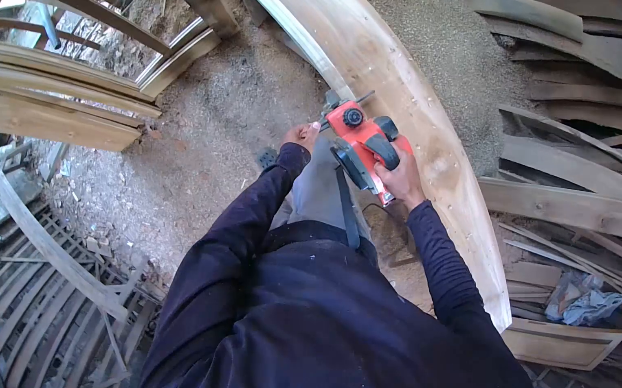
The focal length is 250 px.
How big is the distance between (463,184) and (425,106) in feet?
0.82

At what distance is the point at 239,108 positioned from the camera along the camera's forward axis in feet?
4.08

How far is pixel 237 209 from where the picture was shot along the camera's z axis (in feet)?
1.33

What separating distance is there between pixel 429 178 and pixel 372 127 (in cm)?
23.7

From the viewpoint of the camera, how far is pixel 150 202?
1.37 m

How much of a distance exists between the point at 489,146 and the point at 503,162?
7.08 inches

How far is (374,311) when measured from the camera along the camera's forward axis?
251 millimetres

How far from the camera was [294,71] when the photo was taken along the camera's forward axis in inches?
46.46

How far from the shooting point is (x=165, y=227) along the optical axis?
143.4 centimetres

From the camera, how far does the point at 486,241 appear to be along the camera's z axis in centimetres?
66.8

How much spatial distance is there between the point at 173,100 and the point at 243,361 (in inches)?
53.38

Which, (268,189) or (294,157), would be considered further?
(294,157)

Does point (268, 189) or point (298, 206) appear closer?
point (268, 189)

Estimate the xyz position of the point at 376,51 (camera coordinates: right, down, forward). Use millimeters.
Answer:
(164, -365, 546)

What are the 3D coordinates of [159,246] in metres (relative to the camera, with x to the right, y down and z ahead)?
(-1.059, 0.354, 1.486)

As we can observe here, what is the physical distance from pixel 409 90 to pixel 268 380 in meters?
0.65

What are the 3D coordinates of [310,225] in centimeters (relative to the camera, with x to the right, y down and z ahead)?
(-0.1, 7.0, 56.0)

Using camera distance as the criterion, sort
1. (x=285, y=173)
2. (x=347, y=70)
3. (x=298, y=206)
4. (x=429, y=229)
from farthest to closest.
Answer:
(x=298, y=206), (x=347, y=70), (x=285, y=173), (x=429, y=229)

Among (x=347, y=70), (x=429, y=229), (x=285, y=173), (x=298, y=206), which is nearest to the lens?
(x=429, y=229)

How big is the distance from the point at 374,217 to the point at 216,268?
1319 mm

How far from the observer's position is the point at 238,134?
1.27 m

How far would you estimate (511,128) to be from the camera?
48.58 inches
